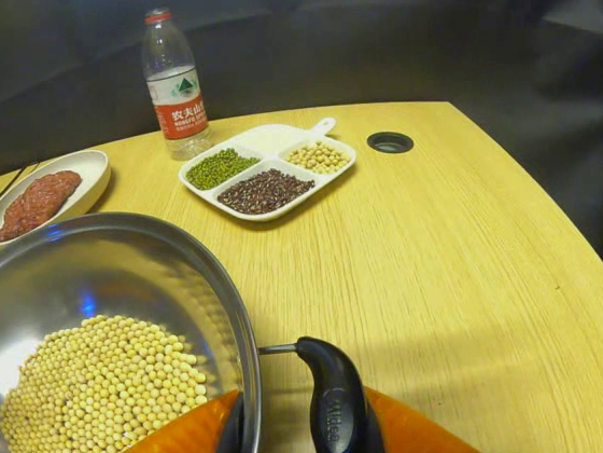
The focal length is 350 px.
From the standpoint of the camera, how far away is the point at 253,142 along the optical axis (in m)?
0.393

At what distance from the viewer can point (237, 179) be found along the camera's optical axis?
1.082 feet

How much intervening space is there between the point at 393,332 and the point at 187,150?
0.340m

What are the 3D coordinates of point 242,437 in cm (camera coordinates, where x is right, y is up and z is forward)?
(-2.1, -8.4, 10.0)

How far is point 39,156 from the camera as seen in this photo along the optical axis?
500 millimetres

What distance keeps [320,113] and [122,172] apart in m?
0.291

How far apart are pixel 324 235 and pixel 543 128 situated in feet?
1.499

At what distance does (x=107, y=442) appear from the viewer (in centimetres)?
13.9

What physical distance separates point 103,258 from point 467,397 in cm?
25.0

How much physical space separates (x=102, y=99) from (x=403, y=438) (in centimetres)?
59.2

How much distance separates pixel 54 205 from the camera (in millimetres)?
350

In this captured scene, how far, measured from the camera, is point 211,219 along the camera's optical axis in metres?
0.309

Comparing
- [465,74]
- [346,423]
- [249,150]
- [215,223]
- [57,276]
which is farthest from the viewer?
[465,74]

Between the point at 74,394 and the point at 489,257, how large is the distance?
1.037ft

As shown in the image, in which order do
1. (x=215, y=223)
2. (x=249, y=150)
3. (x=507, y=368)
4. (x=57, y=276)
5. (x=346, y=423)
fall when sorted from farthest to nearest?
(x=249, y=150) → (x=215, y=223) → (x=57, y=276) → (x=507, y=368) → (x=346, y=423)

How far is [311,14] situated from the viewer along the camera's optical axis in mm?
395

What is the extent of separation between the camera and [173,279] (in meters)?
0.192

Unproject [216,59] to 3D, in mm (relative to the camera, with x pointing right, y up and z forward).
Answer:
(-118, 275, 434)

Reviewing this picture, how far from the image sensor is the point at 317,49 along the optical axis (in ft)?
1.417

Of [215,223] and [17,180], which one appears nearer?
[215,223]

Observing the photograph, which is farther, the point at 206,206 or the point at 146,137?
the point at 146,137

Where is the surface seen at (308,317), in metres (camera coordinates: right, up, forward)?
(0.005, -0.066, 0.214)
